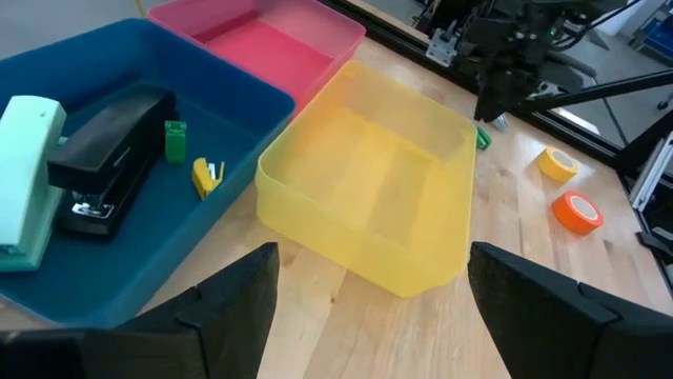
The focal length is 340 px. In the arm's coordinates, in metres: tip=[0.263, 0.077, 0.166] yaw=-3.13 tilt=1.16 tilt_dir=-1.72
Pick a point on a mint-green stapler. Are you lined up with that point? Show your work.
Mint-green stapler: pixel (28, 168)
Where the gripper would land if lowered straight down: below the image
Gap right in the image ≈ -0.179 m
Gap up in the image ≈ 0.098 m
Image right, in the arm's axes = (cos(yaw), sin(yaw)) = (cos(-3.13), sin(-3.13)) = (-1.000, -0.012)
Image up, in the arm's axes = (-sin(yaw), cos(yaw)) = (0.012, -1.000)
Move = gap right * image right + gap up * image up = -0.179 * (-1.000, -0.012) + 0.098 * (0.012, -1.000) = (0.180, -0.096) m
Goal = tip + move = (0.263, 0.077) + (0.180, -0.096) = (0.443, -0.019) m
Distance to move = sqrt(0.180^2 + (-0.096)^2) = 0.204 m
Lined up (within 0.02 m)? 0.204 >= 0.02, so no
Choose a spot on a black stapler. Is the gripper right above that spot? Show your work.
Black stapler: pixel (108, 158)
Where the gripper would land if lowered straight down: below the image
Gap right in the image ≈ -0.137 m
Gap up in the image ≈ 0.111 m
Image right, in the arm's axes = (cos(yaw), sin(yaw)) = (cos(-3.13), sin(-3.13)) = (-1.000, -0.012)
Image up, in the arm's axes = (-sin(yaw), cos(yaw)) = (0.012, -1.000)
Move = gap right * image right + gap up * image up = -0.137 * (-1.000, -0.012) + 0.111 * (0.012, -1.000) = (0.138, -0.109) m
Goal = tip + move = (0.263, 0.077) + (0.138, -0.109) = (0.401, -0.032) m
Distance to move = sqrt(0.138^2 + (-0.109)^2) = 0.176 m
Lined up (within 0.02 m)? 0.176 >= 0.02, so no
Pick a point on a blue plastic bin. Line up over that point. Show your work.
Blue plastic bin: pixel (242, 111)
Where the gripper would land if lowered straight down: below the image
Gap right in the image ≈ -0.072 m
Gap up in the image ≈ 0.252 m
Image right, in the arm's axes = (cos(yaw), sin(yaw)) = (cos(-3.13), sin(-3.13)) = (-1.000, -0.012)
Image up, in the arm's axes = (-sin(yaw), cos(yaw)) = (0.012, -1.000)
Move = gap right * image right + gap up * image up = -0.072 * (-1.000, -0.012) + 0.252 * (0.012, -1.000) = (0.075, -0.251) m
Goal = tip + move = (0.263, 0.077) + (0.075, -0.251) = (0.338, -0.174) m
Distance to move = sqrt(0.075^2 + (-0.251)^2) = 0.262 m
Already lined up (within 0.02 m)? 0.262 >= 0.02, so no
